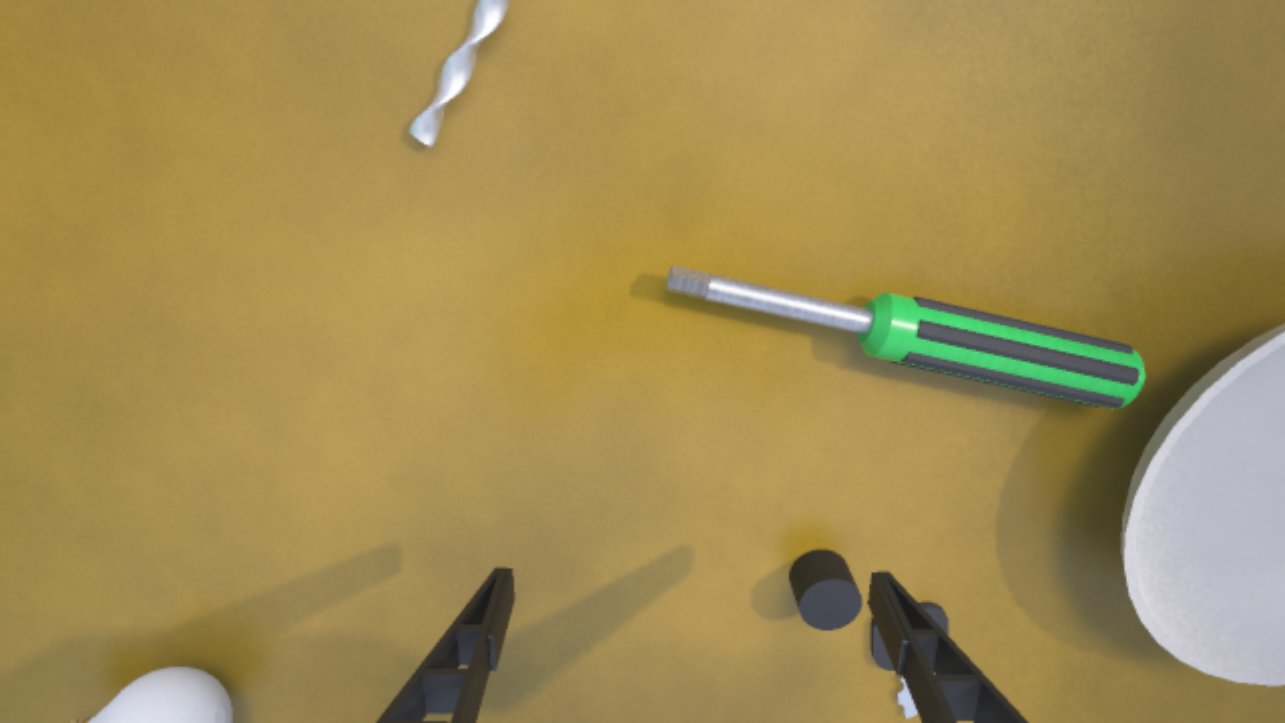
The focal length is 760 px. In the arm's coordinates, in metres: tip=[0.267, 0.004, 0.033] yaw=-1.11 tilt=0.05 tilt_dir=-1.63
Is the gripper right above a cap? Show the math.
Cap: at (824, 589)
Where the gripper would land: (676, 480)
Offset right in the image ≈ 0.042 m
Offset up in the image ≈ -0.028 m
Image right, in the arm's axes = (cos(yaw), sin(yaw)) = (cos(-1.11), sin(-1.11)) = (0.445, -0.896)
Image up, in the arm's axes = (-sin(yaw), cos(yaw)) = (0.896, 0.445)
Move = offset right × image right + offset up × image up = 0.042 × (0.445, -0.896) + (-0.028) × (0.896, 0.445) = (-0.006, -0.050) m
Target = tip + move = (0.267, 0.004) + (-0.006, -0.050) = (0.261, -0.046) m
Distance to move = √((-0.006)² + (-0.050)²) = 0.050 m
Lined up (within 0.02 m)? 0.050 ≥ 0.02, so no
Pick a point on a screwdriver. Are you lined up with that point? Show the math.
Screwdriver: at (950, 340)
Where the gripper would land: (676, 480)
Offset right in the image ≈ 0.066 m
Offset up in the image ≈ 0.049 m
Image right, in the arm's axes = (cos(yaw), sin(yaw)) = (cos(-1.11), sin(-1.11)) = (0.445, -0.896)
Image up, in the arm's axes = (-sin(yaw), cos(yaw)) = (0.896, 0.445)
Move = offset right × image right + offset up × image up = 0.066 × (0.445, -0.896) + 0.049 × (0.896, 0.445) = (0.073, -0.037) m
Target = tip + move = (0.267, 0.004) + (0.073, -0.037) = (0.340, -0.033) m
Distance to move = √(0.073² + (-0.037)²) = 0.082 m
Lined up (within 0.02 m)? 0.082 ≥ 0.02, so no
